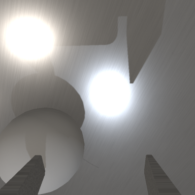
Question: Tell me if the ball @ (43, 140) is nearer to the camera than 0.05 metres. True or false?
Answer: false

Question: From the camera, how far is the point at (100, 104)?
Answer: I'd say 0.157 metres.

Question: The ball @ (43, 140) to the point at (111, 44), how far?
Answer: About 0.088 metres.

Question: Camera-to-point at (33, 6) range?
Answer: It's roughly 0.121 metres from the lens.

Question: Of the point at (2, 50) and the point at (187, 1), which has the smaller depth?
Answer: The nearer one is the point at (187, 1).

